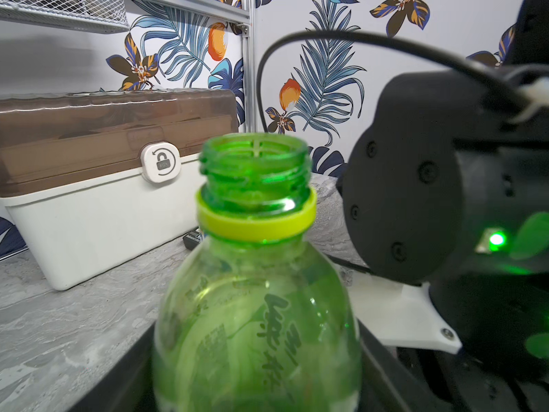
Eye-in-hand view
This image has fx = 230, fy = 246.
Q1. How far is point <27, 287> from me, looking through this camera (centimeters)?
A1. Roughly 28.4 cm.

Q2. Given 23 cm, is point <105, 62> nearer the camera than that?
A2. No.

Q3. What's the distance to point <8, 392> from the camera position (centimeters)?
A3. Roughly 19.1 cm.

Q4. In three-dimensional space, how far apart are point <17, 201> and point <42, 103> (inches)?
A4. Roughly 3.8 in.

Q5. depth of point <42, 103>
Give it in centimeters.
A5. Roughly 21.6 cm.

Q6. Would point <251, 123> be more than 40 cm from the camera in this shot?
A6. Yes.

